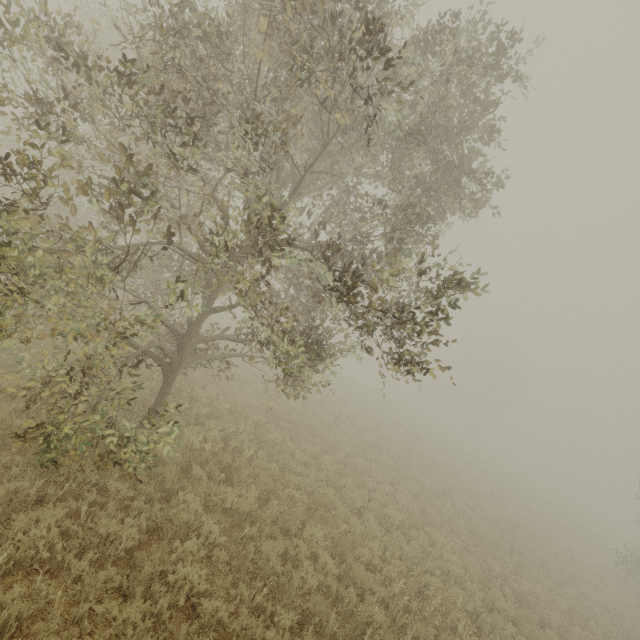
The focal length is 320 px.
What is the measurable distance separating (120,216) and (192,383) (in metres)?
7.86

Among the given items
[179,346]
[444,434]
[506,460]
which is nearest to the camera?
[179,346]

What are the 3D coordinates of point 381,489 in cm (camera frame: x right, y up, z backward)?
(245, -674, -1273)

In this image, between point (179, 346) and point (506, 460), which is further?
point (506, 460)

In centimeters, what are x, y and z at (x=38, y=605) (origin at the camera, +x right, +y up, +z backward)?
(-329, -334, -374)

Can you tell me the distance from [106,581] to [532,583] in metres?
14.1

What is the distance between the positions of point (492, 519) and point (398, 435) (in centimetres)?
767

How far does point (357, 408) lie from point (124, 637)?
2168 centimetres

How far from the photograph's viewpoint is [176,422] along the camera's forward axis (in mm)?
5559

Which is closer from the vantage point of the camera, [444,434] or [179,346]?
[179,346]

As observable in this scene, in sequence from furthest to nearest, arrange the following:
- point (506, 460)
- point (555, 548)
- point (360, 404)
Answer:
point (506, 460) → point (360, 404) → point (555, 548)

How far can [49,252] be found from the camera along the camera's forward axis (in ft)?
15.2

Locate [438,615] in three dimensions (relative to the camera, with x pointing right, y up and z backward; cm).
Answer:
(254, -634, -687)

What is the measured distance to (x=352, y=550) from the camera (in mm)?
7727

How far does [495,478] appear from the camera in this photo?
28750 millimetres

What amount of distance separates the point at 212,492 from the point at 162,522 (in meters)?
1.87

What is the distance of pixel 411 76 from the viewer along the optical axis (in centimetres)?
558

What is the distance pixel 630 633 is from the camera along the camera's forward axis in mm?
12453

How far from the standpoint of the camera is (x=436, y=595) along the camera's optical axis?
25.2ft

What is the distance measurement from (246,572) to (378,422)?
19109mm

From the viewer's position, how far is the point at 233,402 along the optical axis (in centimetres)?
1245

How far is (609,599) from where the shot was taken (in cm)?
1512

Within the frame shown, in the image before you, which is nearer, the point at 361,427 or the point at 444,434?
the point at 361,427
